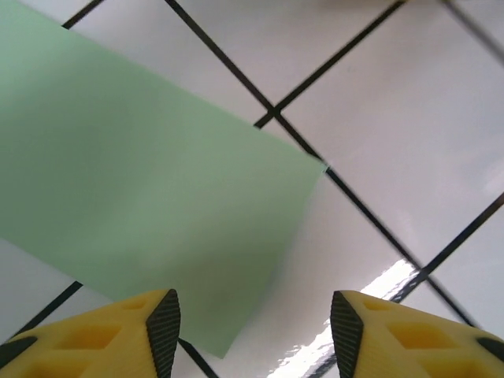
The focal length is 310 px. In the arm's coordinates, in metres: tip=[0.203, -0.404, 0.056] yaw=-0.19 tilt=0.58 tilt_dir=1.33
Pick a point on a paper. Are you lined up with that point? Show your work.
Paper: at (142, 181)
Where the gripper would land: (250, 279)
Gap right in the picture ≈ -0.050 m
Gap up in the picture ≈ 0.044 m
Picture right, in the arm's axes = (cos(yaw), sin(yaw)) = (cos(-0.19), sin(-0.19)) = (0.982, -0.189)
Picture up, in the arm's axes = (-sin(yaw), cos(yaw)) = (0.189, 0.982)
Move = gap right * picture right + gap up * picture up = -0.050 * (0.982, -0.189) + 0.044 * (0.189, 0.982) = (-0.041, 0.053) m
Target = tip + move = (0.203, -0.404) + (-0.041, 0.053) = (0.162, -0.351) m
Distance to move = sqrt((-0.041)^2 + 0.053^2) = 0.067 m
Lined up (within 0.02 m)? 0.067 >= 0.02, so no
